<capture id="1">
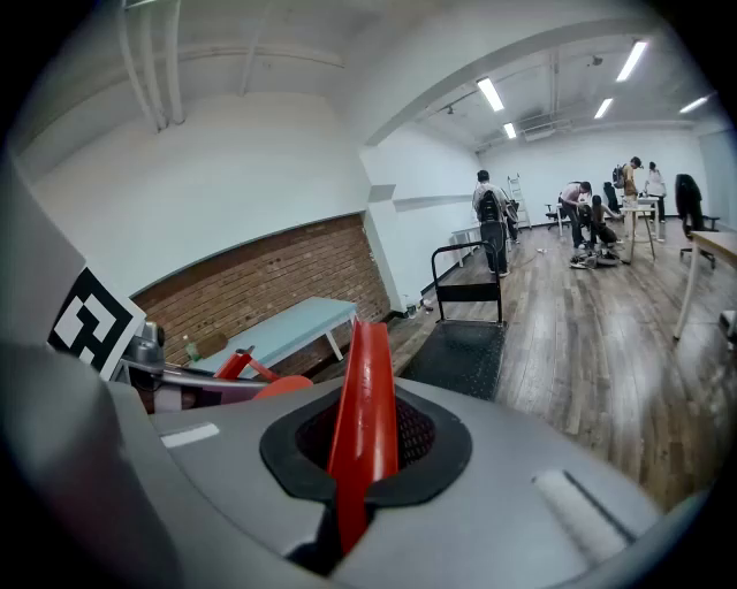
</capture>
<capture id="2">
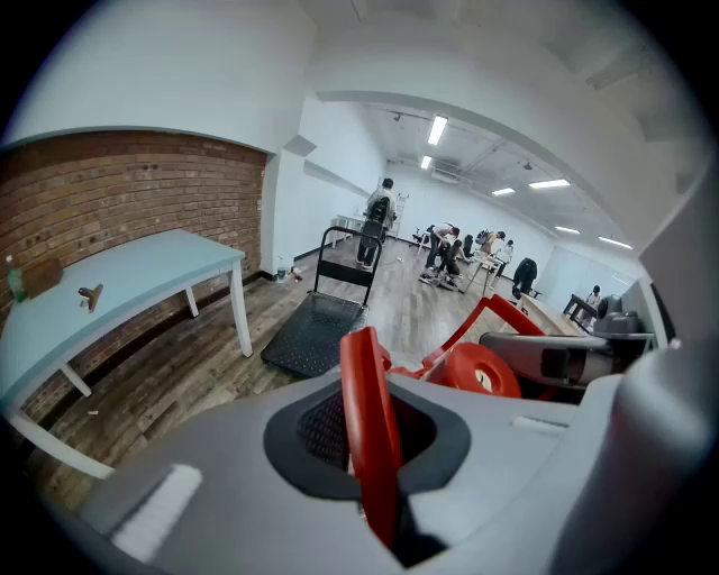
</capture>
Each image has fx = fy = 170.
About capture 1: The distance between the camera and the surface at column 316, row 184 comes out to 1.46 metres.
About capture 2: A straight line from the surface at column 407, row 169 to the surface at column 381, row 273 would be 4.93 metres long.
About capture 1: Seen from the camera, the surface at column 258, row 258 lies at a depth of 1.33 metres.
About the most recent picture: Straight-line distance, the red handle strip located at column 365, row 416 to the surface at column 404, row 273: 3.32 metres.
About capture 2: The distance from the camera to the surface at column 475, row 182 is 4.66 metres.
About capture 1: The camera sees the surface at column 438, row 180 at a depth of 2.87 metres.
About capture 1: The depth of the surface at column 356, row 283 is 1.93 metres.
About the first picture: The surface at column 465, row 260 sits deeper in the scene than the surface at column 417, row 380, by 2.53 metres.
